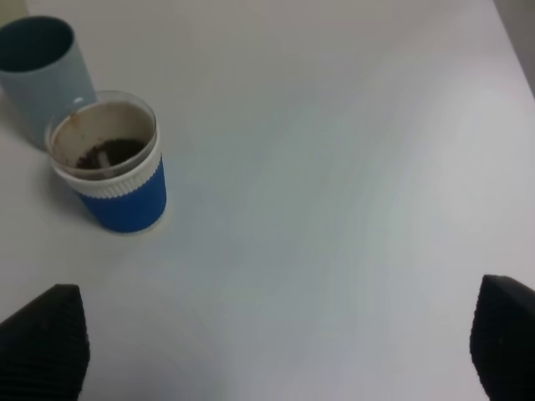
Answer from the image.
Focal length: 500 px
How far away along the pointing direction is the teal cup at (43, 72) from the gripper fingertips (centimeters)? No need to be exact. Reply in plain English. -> Along where the gripper points, the separation between its tips and the teal cup at (43, 72) is 29 cm.
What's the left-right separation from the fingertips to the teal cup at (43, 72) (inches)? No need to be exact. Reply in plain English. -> Relative to the jaws, the side-to-side position of the teal cup at (43, 72) is 7 in left.
